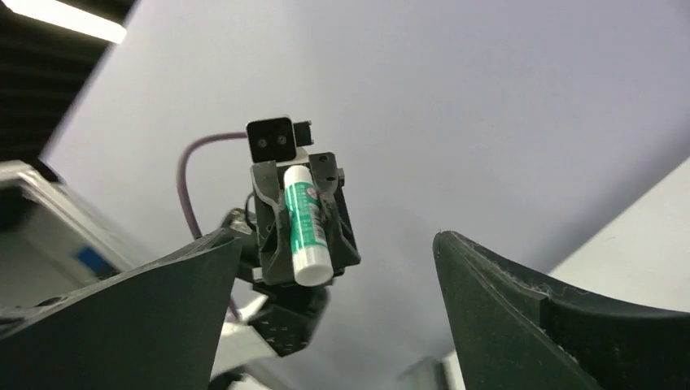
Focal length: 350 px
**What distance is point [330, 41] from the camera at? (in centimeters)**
~64 cm

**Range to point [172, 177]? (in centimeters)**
~74 cm

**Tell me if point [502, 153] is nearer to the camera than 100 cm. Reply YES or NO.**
YES

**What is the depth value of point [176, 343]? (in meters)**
~0.09 m

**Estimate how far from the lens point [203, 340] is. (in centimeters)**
~11 cm

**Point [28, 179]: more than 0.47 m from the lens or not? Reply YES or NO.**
YES

